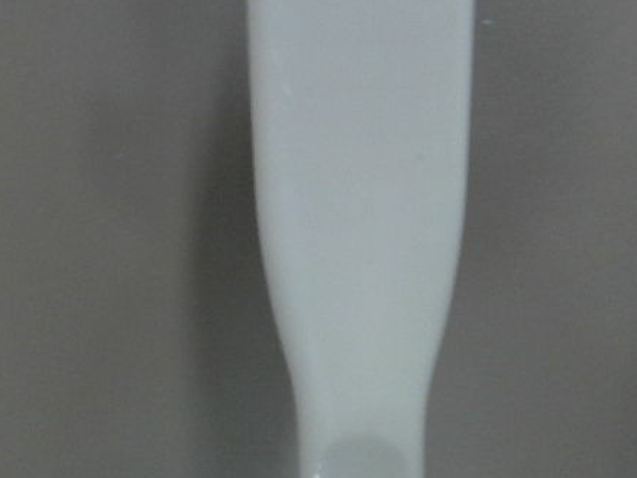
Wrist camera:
Find the depth of pixel x=581, y=73. Measure in mm.
approximately 269 millimetres
Between pixel x=361, y=441 and pixel x=576, y=87, what's closest to the camera?
pixel x=361, y=441
Compute the norm of the vector from pixel x=581, y=73 to pixel x=361, y=441. Measure in mm.
approximately 202 millimetres
